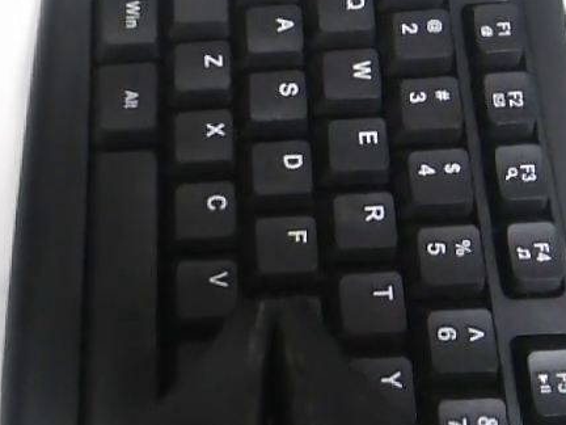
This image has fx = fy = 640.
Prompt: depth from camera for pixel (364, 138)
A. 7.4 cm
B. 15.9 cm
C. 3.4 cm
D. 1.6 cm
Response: B. 15.9 cm

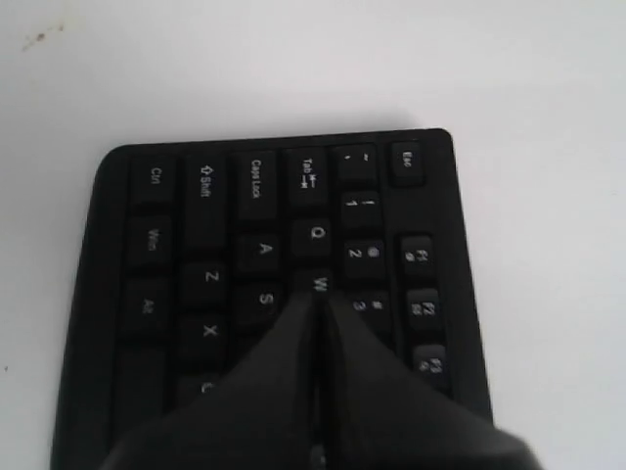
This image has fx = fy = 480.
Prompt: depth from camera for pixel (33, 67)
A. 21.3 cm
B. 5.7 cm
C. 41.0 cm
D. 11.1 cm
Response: A. 21.3 cm

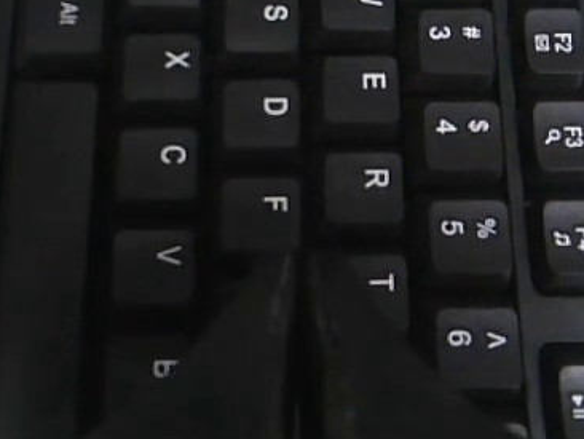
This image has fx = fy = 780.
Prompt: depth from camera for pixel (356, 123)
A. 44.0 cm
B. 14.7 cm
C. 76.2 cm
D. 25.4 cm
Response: B. 14.7 cm

